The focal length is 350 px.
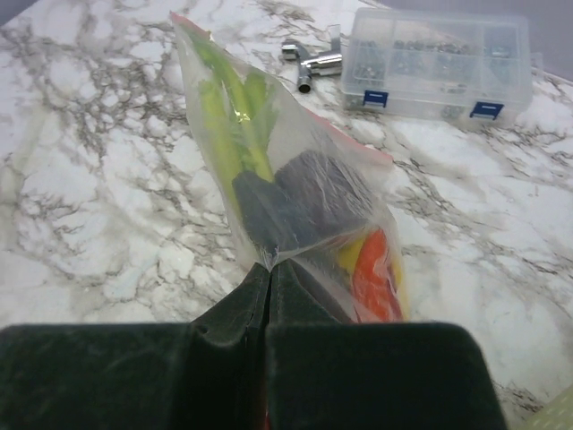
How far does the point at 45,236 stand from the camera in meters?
0.402

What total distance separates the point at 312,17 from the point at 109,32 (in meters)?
0.316

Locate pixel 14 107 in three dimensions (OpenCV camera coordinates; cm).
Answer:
(-39.0, -15.5, 49.4)

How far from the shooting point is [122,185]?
420 millimetres

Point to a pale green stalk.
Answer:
(220, 127)

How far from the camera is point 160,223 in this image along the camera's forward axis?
394mm

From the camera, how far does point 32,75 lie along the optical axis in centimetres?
51.8

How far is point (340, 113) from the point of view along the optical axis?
432 mm

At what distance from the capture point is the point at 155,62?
1.652 ft

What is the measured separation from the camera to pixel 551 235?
344 millimetres

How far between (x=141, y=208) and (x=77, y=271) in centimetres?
9.5

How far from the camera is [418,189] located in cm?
37.9

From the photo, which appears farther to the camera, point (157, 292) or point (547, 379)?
point (157, 292)

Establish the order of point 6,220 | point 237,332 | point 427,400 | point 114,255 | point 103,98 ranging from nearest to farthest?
point 427,400, point 237,332, point 114,255, point 6,220, point 103,98

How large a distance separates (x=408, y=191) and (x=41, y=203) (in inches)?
16.97

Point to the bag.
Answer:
(286, 170)

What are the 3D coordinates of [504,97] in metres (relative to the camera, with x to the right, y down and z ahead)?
(0.226, -0.126, 0.365)

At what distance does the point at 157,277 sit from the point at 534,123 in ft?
1.491

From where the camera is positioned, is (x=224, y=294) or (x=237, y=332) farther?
(x=224, y=294)
